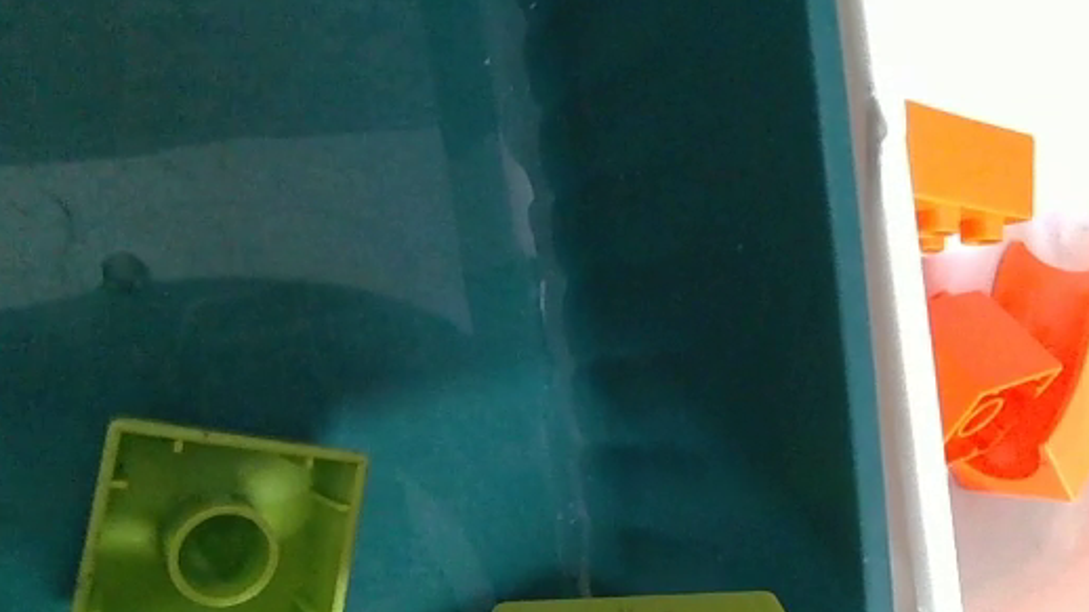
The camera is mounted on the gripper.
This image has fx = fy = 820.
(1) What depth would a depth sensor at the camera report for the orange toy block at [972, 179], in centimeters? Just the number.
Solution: 17.3
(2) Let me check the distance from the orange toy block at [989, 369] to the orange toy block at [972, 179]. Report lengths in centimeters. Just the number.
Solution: 4.3
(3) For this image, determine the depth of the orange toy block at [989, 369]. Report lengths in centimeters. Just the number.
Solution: 18.5
